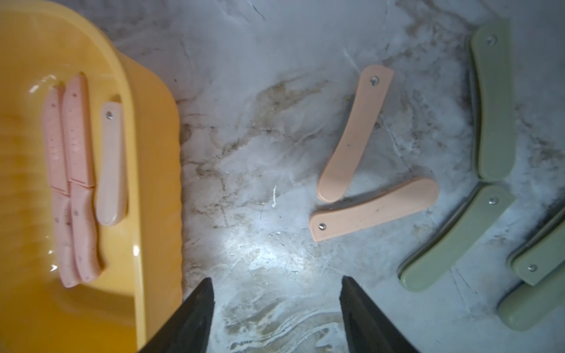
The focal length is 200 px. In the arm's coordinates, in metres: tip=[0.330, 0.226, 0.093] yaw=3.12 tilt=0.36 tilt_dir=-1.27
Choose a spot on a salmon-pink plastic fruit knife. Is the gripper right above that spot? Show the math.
Salmon-pink plastic fruit knife: at (75, 98)
Spot straight below the gripper: (290, 227)
Gap right in the picture: about -0.178 m
Gap up in the picture: about 0.100 m
Picture right, in the arm's axes = (cos(yaw), sin(yaw)) = (cos(3.12), sin(3.12)) = (-1.000, 0.022)
Picture up, in the arm's axes = (-sin(yaw), cos(yaw)) = (-0.022, -1.000)
Move = gap right * picture right + gap up * picture up = -0.178 * (-1.000, 0.022) + 0.100 * (-0.022, -1.000) = (0.176, -0.104) m
Goal = tip + move = (0.330, 0.226) + (0.176, -0.104) = (0.506, 0.122) m
Length of the move = sqrt(0.176^2 + (-0.104)^2) = 0.204 m
Lined up (within 0.02 m)? 0.204 >= 0.02, so no
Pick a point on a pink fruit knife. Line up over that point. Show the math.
Pink fruit knife: at (51, 118)
Spot straight below the gripper: (290, 227)
Gap right in the picture: about -0.204 m
Gap up in the picture: about 0.086 m
Picture right, in the arm's axes = (cos(yaw), sin(yaw)) = (cos(3.12), sin(3.12)) = (-1.000, 0.022)
Picture up, in the arm's axes = (-sin(yaw), cos(yaw)) = (-0.022, -1.000)
Move = gap right * picture right + gap up * picture up = -0.204 * (-1.000, 0.022) + 0.086 * (-0.022, -1.000) = (0.202, -0.090) m
Goal = tip + move = (0.330, 0.226) + (0.202, -0.090) = (0.532, 0.136) m
Length of the move = sqrt(0.202^2 + (-0.090)^2) = 0.221 m
Lined up to begin with (within 0.02 m)? 0.221 >= 0.02, so no
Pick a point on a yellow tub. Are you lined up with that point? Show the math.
Yellow tub: at (104, 315)
Spot straight below the gripper: (290, 227)
Gap right in the picture: about -0.176 m
Gap up in the picture: about -0.086 m
Picture right, in the arm's axes = (cos(yaw), sin(yaw)) = (cos(3.12), sin(3.12)) = (-1.000, 0.022)
Picture up, in the arm's axes = (-sin(yaw), cos(yaw)) = (-0.022, -1.000)
Move = gap right * picture right + gap up * picture up = -0.176 * (-1.000, 0.022) + (-0.086) * (-0.022, -1.000) = (0.178, 0.082) m
Goal = tip + move = (0.330, 0.226) + (0.178, 0.082) = (0.508, 0.308) m
Length of the move = sqrt(0.178^2 + 0.082^2) = 0.196 m
Lined up (within 0.02 m)? 0.196 >= 0.02, so no
